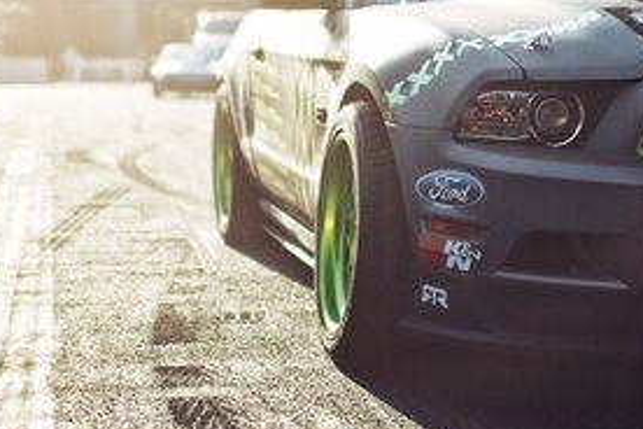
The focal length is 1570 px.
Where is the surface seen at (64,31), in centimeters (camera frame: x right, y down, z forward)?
(-1260, -900, 7808)

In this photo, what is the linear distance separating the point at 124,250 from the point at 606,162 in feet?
12.8

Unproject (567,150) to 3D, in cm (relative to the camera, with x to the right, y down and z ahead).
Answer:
(57, -15, 363)

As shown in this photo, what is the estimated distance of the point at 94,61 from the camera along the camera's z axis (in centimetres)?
6664

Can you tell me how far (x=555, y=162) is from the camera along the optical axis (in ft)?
11.8

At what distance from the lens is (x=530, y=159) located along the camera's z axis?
363 cm

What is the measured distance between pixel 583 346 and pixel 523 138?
0.52 m

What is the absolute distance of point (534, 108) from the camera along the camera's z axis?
370 cm

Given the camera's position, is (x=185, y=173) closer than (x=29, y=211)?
No

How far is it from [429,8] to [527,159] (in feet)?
3.29

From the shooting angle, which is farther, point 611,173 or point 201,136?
point 201,136

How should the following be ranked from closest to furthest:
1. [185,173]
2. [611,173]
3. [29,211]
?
[611,173], [29,211], [185,173]

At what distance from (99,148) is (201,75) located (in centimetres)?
1699

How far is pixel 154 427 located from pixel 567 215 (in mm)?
1110

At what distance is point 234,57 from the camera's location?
707 cm

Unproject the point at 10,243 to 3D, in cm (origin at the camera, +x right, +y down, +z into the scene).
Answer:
(-143, 13, 740)

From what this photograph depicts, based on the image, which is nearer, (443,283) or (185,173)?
(443,283)

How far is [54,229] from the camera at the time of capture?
7986mm

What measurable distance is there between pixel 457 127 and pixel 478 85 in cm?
12

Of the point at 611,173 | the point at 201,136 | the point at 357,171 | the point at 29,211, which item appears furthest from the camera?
the point at 201,136

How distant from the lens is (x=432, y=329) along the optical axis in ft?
12.6

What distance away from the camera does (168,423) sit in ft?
12.7

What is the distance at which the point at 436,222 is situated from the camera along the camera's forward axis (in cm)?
381
